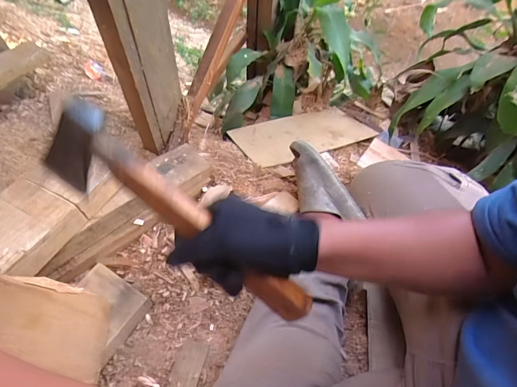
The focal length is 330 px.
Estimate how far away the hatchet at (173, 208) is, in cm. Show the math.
Endpoints: (58, 125), (299, 319)
True size ≈ 33.0 cm
Apparent size = √((299 - 58)² + (319 - 125)²) = 309 px
Depth = focal length · true size / apparent size = 330 · 33.0 / 309 = 35.2 cm
